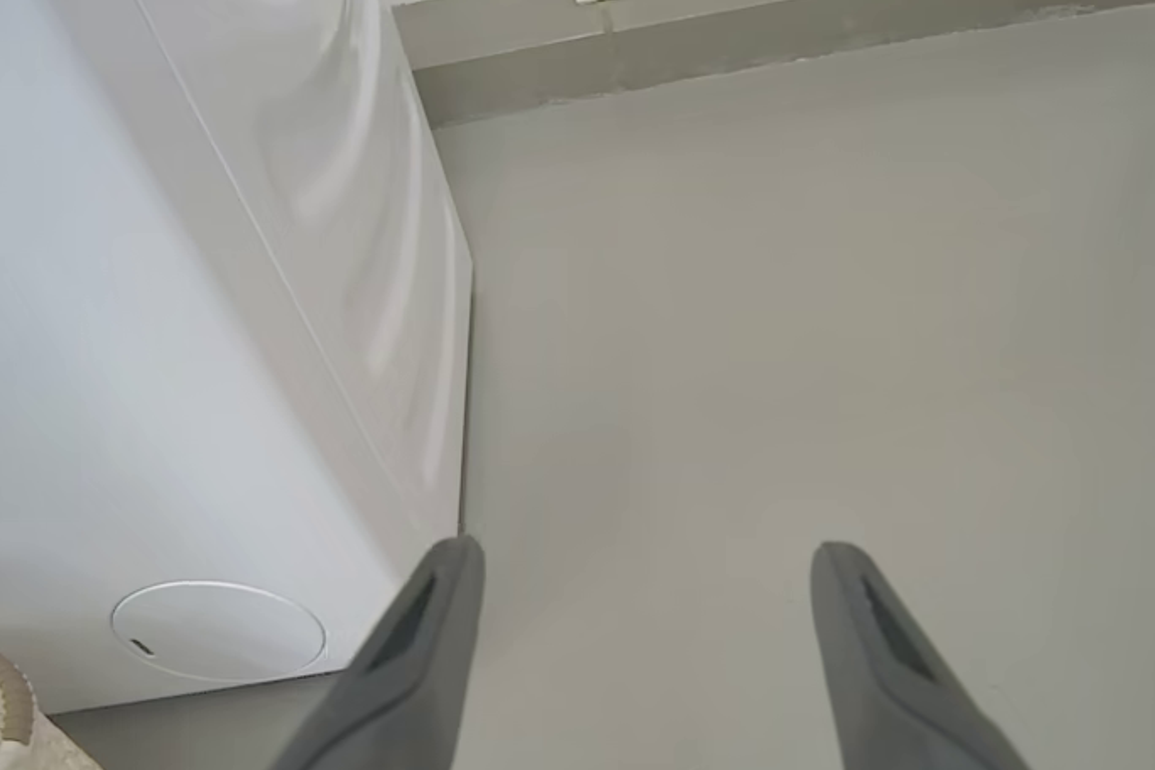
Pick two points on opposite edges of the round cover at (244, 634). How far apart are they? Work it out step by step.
Actual size ≈ 10.5 cm
Opposite edges: (113, 634), (325, 634)
Apparent size = 325 − 113 = 212 px
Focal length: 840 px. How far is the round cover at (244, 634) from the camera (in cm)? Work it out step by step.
Distance from the camera = focal length × actual size / apparent size = 840 × 10.5 / 212 = 41.6 cm
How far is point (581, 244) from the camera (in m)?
0.735
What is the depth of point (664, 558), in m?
0.504
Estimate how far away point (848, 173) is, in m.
0.744
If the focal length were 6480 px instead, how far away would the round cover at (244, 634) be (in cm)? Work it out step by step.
Distance from the camera = focal length × actual size / apparent size = 6480 × 10.5 / 212 = 320.9 cm
